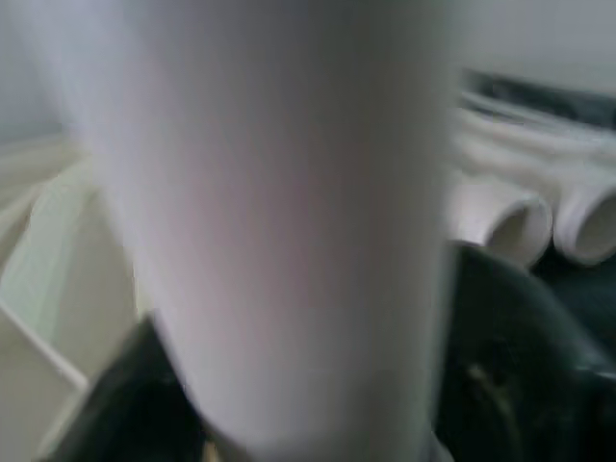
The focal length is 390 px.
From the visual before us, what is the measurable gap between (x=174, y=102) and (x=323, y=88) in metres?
0.019

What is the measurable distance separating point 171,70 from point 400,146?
0.030m

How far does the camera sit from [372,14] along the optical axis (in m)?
0.044

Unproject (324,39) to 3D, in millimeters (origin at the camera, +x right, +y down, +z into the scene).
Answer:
(2, -22, 46)

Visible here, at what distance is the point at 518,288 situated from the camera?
0.210 feet

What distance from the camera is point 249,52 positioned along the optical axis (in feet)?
0.155

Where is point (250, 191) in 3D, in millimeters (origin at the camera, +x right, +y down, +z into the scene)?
(-8, -5, 53)

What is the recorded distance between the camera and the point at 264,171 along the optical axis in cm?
5.2

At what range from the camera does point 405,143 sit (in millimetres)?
51

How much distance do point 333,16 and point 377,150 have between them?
17mm

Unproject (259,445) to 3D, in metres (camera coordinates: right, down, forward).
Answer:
(-0.007, 0.034, 0.059)

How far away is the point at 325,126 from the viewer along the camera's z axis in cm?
4.9

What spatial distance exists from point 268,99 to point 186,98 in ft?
0.034

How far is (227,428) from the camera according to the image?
0.196 feet

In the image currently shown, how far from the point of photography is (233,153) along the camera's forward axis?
52 millimetres

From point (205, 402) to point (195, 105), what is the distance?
44 mm

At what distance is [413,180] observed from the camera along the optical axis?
0.054 metres
